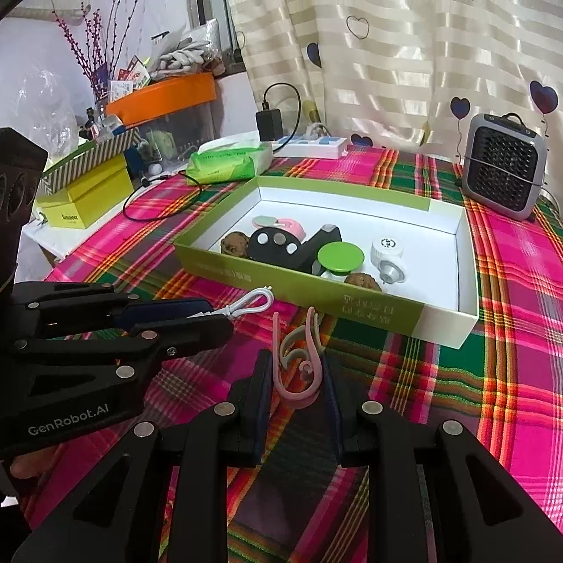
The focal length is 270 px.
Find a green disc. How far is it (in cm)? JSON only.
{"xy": [340, 257], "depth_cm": 18.7}
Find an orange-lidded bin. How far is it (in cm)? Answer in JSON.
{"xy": [166, 96], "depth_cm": 39.5}
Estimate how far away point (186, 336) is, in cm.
11.9
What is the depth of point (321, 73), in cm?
40.5
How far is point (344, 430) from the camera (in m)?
0.07
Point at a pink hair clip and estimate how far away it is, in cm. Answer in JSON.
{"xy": [311, 366], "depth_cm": 11.3}
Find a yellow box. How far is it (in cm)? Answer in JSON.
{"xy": [104, 186], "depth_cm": 39.3}
